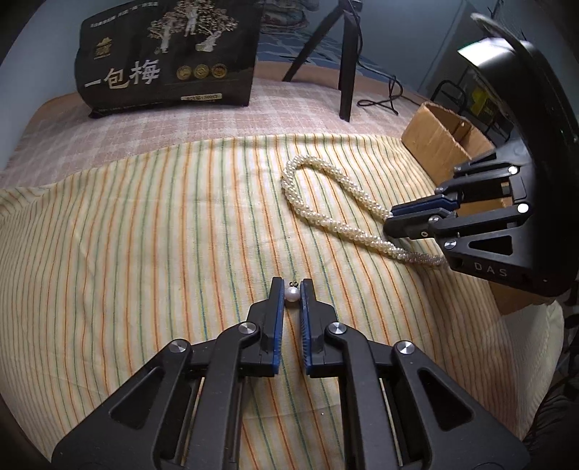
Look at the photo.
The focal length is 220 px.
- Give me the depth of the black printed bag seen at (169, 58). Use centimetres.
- 15.8 cm.
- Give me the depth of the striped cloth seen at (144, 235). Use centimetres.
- 12.1 cm.
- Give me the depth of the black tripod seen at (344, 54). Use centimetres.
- 21.6 cm.
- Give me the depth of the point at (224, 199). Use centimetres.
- 14.8 cm.
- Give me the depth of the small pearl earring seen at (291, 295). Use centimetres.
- 12.0 cm.
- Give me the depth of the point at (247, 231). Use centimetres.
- 13.9 cm.
